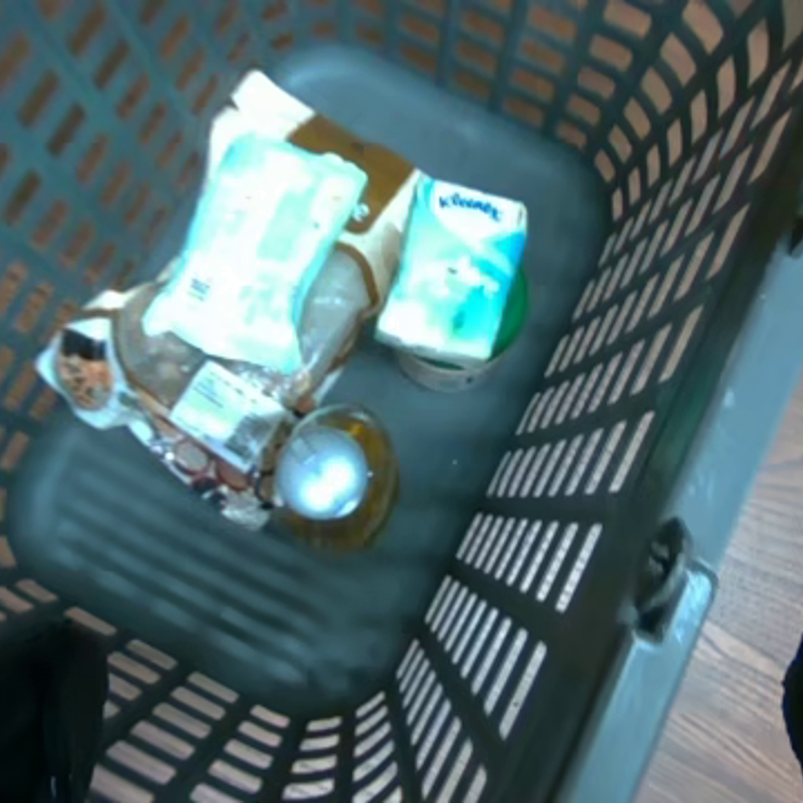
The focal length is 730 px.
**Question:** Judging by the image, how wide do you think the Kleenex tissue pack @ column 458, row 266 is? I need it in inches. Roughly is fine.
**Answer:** 2 in.

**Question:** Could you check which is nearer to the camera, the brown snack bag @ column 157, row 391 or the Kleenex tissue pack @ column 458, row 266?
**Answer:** The Kleenex tissue pack.

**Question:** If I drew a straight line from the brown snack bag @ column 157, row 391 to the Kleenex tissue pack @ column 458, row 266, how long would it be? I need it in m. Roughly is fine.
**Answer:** 0.17 m.

